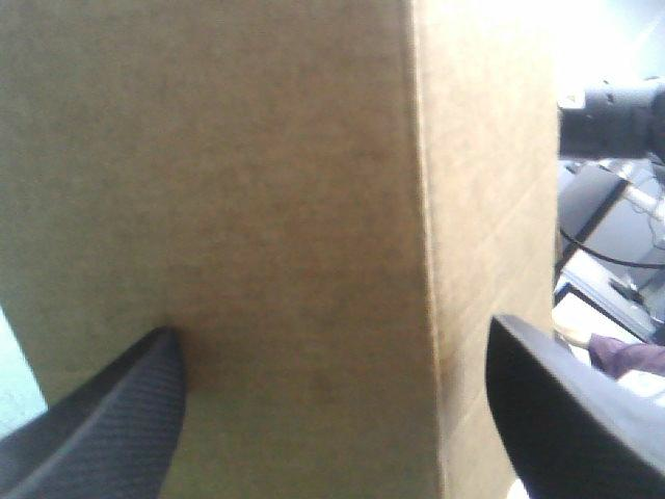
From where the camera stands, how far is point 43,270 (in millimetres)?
125

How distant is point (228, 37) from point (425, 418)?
8.6 cm

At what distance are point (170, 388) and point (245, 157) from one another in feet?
0.169

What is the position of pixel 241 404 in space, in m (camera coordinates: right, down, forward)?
(-0.020, 0.043, 0.122)

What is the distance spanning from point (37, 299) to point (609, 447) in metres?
0.125

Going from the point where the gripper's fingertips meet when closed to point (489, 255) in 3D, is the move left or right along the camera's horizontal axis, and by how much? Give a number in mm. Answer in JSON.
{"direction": "right", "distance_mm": 40}

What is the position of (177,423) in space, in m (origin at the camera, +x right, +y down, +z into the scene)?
(-0.033, 0.044, 0.113)

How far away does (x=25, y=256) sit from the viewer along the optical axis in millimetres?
125

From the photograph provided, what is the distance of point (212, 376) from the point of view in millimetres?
121

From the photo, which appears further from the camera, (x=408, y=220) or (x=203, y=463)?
(x=203, y=463)

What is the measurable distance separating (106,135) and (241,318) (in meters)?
0.048

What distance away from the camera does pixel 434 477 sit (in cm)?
11.3

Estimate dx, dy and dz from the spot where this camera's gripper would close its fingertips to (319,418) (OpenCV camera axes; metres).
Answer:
(-0.004, 0.013, -0.003)

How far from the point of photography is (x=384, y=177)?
9.5 centimetres

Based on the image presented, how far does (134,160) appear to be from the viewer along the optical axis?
10.8cm

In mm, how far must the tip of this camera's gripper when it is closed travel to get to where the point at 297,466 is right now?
28

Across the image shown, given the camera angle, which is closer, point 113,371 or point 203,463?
point 113,371

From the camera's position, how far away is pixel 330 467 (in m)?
0.121

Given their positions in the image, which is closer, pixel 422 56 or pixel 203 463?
pixel 422 56

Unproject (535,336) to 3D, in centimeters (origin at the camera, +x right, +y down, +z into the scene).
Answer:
(4.1, 2.3, 10.4)

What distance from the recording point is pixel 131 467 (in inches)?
3.59

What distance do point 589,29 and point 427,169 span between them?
2.729m

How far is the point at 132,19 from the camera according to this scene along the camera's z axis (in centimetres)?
9.9

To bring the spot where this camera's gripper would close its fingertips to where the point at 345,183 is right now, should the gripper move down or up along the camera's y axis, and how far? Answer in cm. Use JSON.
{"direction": "up", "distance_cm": 3.9}

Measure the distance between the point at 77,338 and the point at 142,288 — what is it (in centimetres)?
2.6
